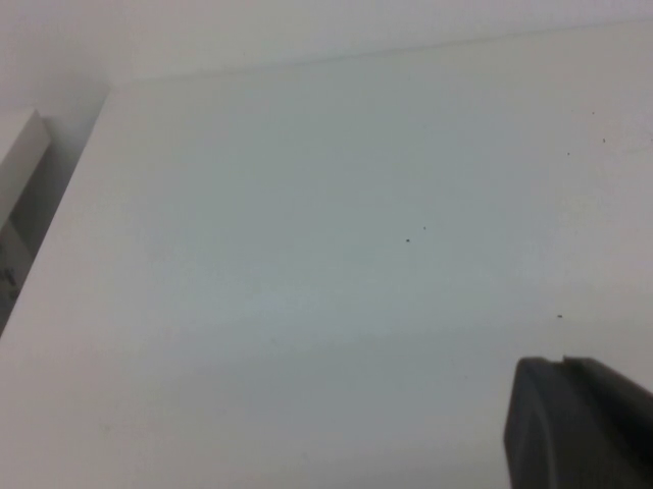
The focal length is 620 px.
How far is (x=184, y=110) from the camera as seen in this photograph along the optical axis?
587mm

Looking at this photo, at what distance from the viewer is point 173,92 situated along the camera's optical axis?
2.035 feet

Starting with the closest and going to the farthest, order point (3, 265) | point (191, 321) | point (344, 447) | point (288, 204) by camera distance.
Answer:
point (344, 447)
point (191, 321)
point (288, 204)
point (3, 265)

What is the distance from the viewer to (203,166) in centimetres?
50.3

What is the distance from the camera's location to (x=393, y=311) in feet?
1.14

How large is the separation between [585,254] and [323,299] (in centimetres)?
15.3

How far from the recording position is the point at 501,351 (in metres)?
0.32

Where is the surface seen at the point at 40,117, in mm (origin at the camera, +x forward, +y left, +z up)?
(628, 289, 134)

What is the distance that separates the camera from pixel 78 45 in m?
0.60

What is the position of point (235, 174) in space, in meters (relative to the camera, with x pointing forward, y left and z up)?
(0.486, 0.073, 0.060)

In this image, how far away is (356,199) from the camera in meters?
0.44

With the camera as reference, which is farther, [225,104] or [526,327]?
[225,104]

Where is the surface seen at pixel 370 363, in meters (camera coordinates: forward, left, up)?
(0.323, -0.022, -0.059)

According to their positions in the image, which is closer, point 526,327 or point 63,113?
point 526,327

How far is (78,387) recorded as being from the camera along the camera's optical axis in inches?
13.41

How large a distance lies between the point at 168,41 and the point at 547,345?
46.1cm

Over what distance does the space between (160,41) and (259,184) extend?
22.7cm

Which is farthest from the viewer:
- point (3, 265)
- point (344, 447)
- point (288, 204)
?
point (3, 265)

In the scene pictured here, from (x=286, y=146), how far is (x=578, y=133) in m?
0.22

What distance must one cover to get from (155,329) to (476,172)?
24.2 cm

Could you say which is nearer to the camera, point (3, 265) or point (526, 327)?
point (526, 327)

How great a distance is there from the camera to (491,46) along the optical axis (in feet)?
1.95

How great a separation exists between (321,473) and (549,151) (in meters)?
0.29
